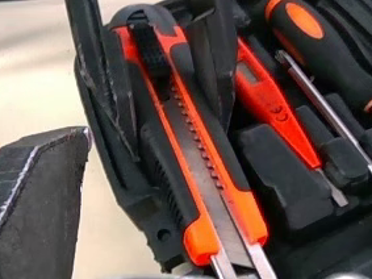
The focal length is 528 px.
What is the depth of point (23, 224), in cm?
6.8
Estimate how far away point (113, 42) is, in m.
0.210
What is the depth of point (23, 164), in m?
0.074
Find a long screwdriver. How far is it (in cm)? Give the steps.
Pixel: (321, 53)
Endpoints: (317, 78), (347, 49)
Span in the image = √((347 - 317)² + (78 - 49)²) = 42 px
Physical span ≈ 2.1 cm
Distance = focal length · physical span / span in the image = 528 · 2.1 / 42 = 26.4 cm
